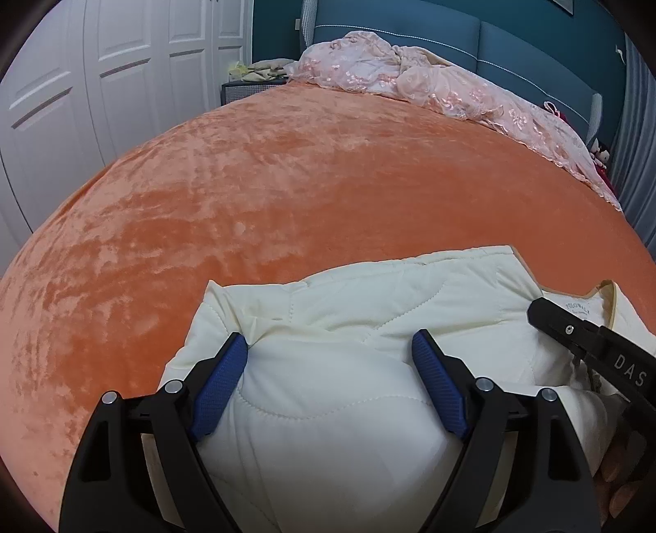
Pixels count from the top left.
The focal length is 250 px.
Question: Which of the spot at <190, 321> and the orange velvet bedspread located at <287, 197> is the camera farther from?
Answer: The orange velvet bedspread located at <287, 197>.

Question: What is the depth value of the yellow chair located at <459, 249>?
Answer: I can't spot any yellow chair.

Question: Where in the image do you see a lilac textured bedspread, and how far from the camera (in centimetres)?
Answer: There isn't a lilac textured bedspread in this view.

Question: Which is the more distant of the spot at <144, 100> and the cream quilted jacket located at <369, 312>?
Answer: The spot at <144, 100>.

